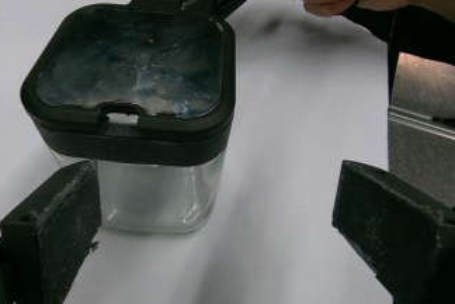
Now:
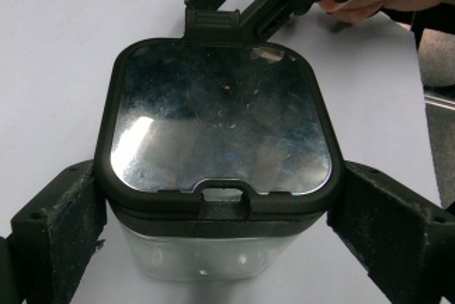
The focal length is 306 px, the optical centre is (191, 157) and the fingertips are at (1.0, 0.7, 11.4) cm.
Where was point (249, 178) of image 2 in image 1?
[144, 103]
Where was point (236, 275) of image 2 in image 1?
[179, 227]
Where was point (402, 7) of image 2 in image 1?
[374, 6]
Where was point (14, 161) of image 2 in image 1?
out of view
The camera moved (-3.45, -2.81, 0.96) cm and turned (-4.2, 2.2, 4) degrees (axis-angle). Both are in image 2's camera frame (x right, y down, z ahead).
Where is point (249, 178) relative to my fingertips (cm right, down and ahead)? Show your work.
In image 1: (144, 103)
Lens distortion: small
With the camera's turn undone = (144, 103) rotated by (4.2, -2.2, -4) degrees = (127, 83)
Parallax in x = 127 - 249 = -122 px
Pixels from centre = 127 - 191 = -64 px
Depth = (focal length · move right - pixels from centre · move ahead) / parallax = (306 · (-3.45) - (-64) · 0.96) / (-122) = (-1055.7 - (-61.44)) / (-122) = -994.26 / (-122) = 8.1 cm
Right of the camera = (x - centre x) · depth / focal length = (249 - 191) · 8.1 / 306 = 1.5 cm
Down from the camera = (y - centre y) · depth / focal length = (178 - 157) · 8.1 / 306 = 0.6 cm
From the fingertips = (right, down, depth) - fingertips = (1.5, 0.6, 8.1) - (1.0, 0.7, 11.4) = (0.5, -0.1, -3.3) cm
If I closed now, would that point be between the fingertips? maybe
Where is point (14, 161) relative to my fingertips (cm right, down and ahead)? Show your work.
In image 1: out of view, so can't triangulate
Depth by eye ≈ 18.9 cm
Right of the camera = (x - centre x) · depth / focal length = (14 - 191) · 18.9 / 306 = -10.9 cm
Down from the camera = (y - centre y) · depth / focal length = (161 - 157) · 18.9 / 306 = 0.2 cm
From the fingertips = (right, down, depth) - fingertips = (-10.9, 0.2, 18.9) - (1.0, 0.7, 11.4) = (-11.9, -0.5, 7.5) cm
If I closed now, would that point be between the fingertips? no
